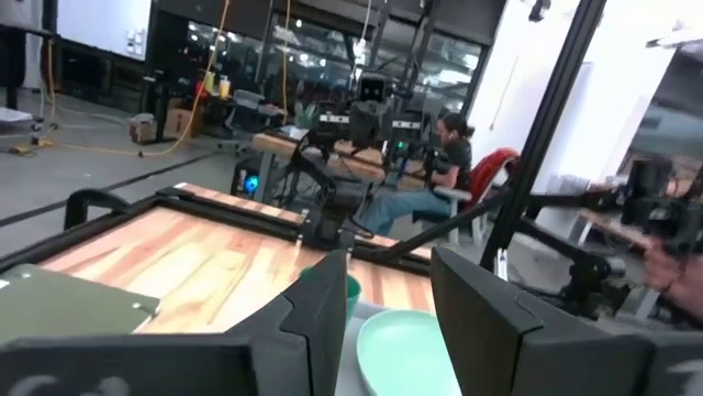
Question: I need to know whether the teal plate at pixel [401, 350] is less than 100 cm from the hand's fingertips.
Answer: Yep.

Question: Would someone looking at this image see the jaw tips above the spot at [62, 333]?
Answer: Yep.

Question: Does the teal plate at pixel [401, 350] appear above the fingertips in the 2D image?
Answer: Nope.

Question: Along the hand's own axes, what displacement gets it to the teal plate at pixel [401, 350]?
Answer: Right: 5.5 cm, down: 31.7 cm and forward: 30.8 cm.

